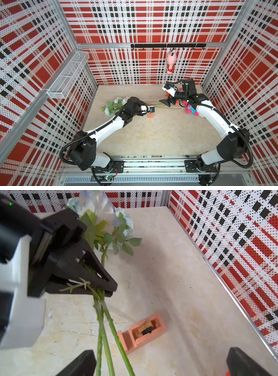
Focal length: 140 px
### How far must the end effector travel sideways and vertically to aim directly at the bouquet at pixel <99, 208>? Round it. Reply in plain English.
In the plane normal to the approach direction, the tool must move to align with the bouquet at pixel <99, 208> by 10 centimeters left and 9 centimeters up.

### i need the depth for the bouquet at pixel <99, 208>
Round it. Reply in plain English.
The bouquet at pixel <99, 208> sits 23 centimeters from the camera.

